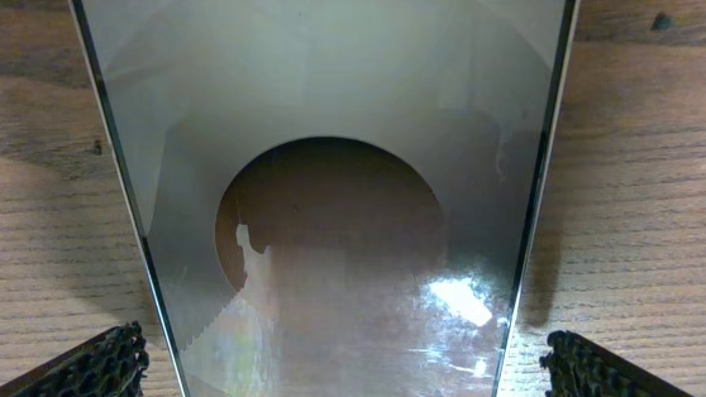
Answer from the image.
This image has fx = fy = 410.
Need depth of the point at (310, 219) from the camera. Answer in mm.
84 millimeters
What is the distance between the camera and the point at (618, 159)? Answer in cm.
8.1 centimeters
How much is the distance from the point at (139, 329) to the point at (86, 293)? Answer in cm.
1.5 centimeters
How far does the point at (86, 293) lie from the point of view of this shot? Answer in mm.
95 millimeters
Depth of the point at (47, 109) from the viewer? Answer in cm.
7.7 centimeters
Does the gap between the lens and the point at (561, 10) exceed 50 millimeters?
Yes
